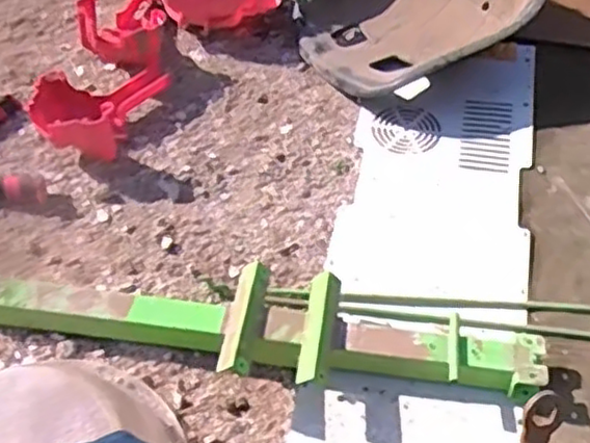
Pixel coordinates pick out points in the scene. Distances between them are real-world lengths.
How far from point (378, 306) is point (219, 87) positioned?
1.666 ft

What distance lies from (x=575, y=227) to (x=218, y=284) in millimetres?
543

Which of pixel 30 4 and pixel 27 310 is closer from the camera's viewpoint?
pixel 27 310

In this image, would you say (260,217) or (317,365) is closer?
(317,365)

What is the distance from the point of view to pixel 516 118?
119.9 cm

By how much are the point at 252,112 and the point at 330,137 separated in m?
0.14

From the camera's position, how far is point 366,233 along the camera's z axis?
1.09m

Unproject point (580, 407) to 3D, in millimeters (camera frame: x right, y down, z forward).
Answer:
(372, 242, 920)

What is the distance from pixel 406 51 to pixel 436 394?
66.0 cm

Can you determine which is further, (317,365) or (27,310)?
(27,310)

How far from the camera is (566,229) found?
42.40 inches

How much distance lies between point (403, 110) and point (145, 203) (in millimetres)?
453

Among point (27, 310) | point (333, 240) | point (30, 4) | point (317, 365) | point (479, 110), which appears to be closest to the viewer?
point (317, 365)

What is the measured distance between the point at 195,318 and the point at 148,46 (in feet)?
1.77

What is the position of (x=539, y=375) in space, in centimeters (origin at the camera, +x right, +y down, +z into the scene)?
(30.8, 19.4, 89.0)

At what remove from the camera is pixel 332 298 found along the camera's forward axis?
0.94 metres

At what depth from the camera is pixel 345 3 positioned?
1.32 m

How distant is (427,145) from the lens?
1197mm

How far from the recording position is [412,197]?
112.6cm

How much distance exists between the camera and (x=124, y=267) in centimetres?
106.7

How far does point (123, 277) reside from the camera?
1.06 meters

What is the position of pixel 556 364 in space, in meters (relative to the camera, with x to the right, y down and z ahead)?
(0.353, 0.193, 0.955)

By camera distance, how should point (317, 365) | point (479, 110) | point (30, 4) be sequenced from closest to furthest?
1. point (317, 365)
2. point (479, 110)
3. point (30, 4)
